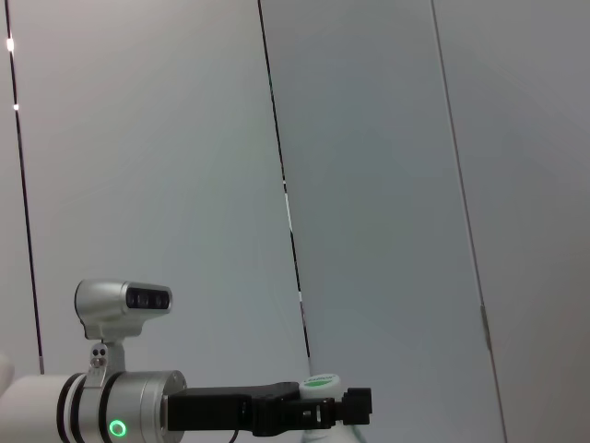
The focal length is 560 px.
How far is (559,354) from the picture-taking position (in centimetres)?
53.1

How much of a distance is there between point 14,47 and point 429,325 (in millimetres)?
682

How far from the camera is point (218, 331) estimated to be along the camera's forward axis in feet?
2.841

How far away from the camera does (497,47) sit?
565mm

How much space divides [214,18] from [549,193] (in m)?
0.651

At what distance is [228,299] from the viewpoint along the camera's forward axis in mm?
882

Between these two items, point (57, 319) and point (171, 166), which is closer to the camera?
point (57, 319)

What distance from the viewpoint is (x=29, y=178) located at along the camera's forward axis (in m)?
0.775

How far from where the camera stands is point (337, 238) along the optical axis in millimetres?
835

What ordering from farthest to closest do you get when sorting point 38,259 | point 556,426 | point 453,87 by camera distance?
point 38,259 → point 453,87 → point 556,426

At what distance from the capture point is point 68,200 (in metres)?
0.794

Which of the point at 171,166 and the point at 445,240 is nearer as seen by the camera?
the point at 445,240

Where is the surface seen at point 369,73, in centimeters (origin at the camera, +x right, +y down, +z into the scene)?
(9.0, -19.9, 74.4)

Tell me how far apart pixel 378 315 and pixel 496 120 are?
31.3 cm

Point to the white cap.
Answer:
(321, 380)

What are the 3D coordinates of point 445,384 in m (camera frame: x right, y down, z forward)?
(0.170, 0.190, 0.663)

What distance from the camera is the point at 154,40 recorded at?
89.5 centimetres

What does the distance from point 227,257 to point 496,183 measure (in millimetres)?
458
